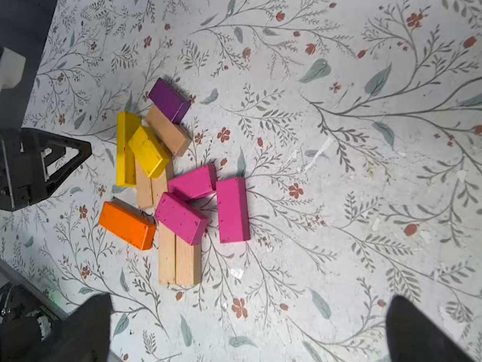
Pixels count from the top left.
Prompt: Hey, is the yellow block at pixel x=148, y=149 at most 10 cm away from the gripper's fingertips if you measure in a straight line?
Response: No.

Prompt: The gripper won't move. Which way, right or left in this image, does the orange block at pixel x=120, y=219 have to travel to get in line with it?
Response: Right.

Prompt: In the photo, does the purple block at pixel x=167, y=97 need to be moved right or left to come in line with the stationary gripper?
Response: Right.

Prompt: Assuming the yellow block at pixel x=148, y=149 stays put, should the orange block at pixel x=120, y=219 be carried down or up in the picture to reach it?
Response: Up.

Prompt: Relative to the purple block at pixel x=167, y=97, is the orange block at pixel x=120, y=219 up or down in the image?
Response: Down.

